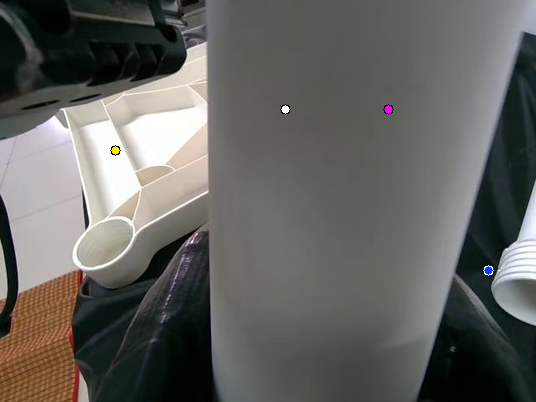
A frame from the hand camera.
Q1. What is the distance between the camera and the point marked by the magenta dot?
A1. ~4.4 centimeters

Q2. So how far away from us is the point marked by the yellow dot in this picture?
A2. ~38.7 centimeters

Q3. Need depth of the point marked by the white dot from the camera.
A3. ~4.6 centimeters

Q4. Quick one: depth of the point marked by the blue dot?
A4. ~20.7 centimeters

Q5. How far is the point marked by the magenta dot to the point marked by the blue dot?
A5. ~21.0 centimeters

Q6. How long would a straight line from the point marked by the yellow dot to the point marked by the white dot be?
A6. ~38.7 centimeters

